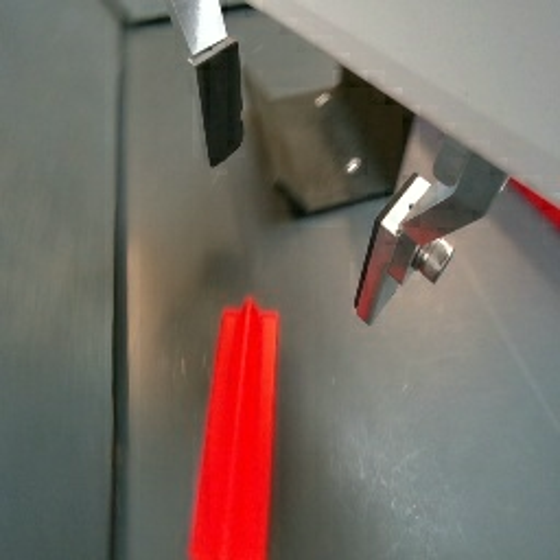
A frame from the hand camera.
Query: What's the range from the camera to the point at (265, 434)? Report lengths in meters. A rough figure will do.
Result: Roughly 0.17 m.
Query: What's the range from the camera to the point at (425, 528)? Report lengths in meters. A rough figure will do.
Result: Roughly 0.17 m.
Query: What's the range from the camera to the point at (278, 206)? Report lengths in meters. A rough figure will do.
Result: Roughly 0.28 m.
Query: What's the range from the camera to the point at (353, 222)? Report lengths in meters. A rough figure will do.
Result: Roughly 0.27 m.
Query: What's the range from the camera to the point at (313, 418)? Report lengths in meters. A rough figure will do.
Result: Roughly 0.20 m.
